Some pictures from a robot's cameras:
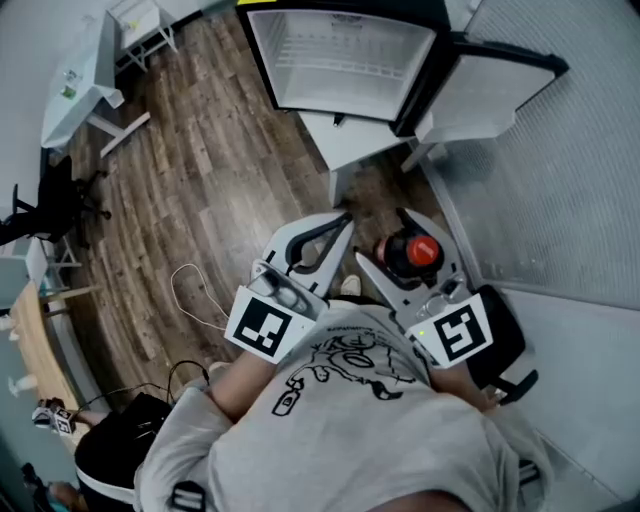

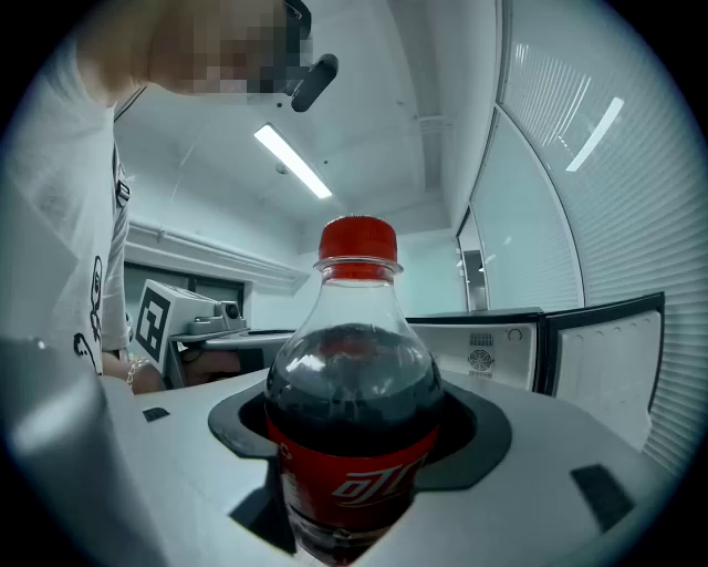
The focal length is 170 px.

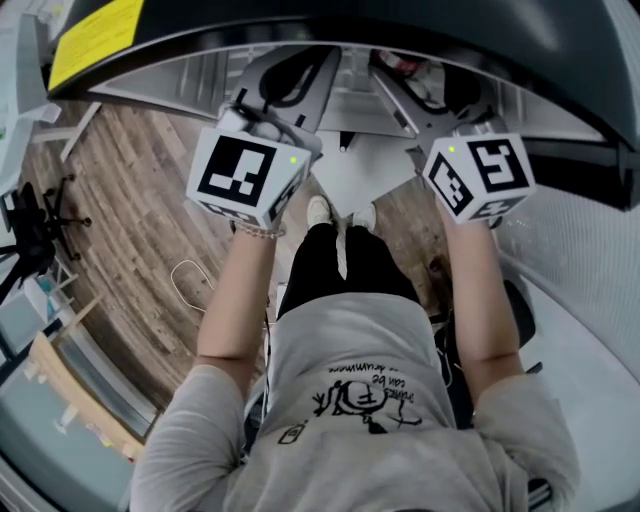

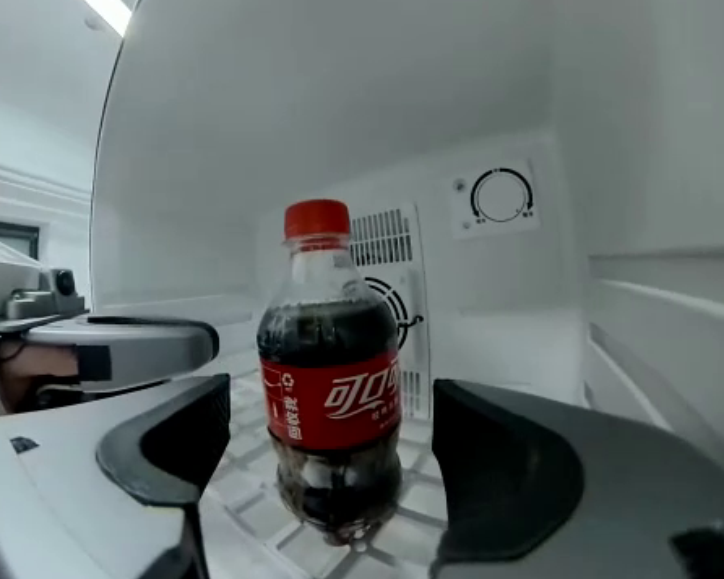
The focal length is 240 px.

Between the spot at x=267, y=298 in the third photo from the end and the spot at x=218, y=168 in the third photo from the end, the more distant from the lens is the spot at x=267, y=298 in the third photo from the end.
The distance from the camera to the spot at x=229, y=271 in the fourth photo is 28 centimeters.
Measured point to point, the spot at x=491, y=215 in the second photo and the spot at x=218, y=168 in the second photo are 345 centimeters apart.
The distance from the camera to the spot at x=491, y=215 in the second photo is 108 centimeters.
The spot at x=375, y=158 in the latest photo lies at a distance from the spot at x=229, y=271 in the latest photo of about 22 centimeters.
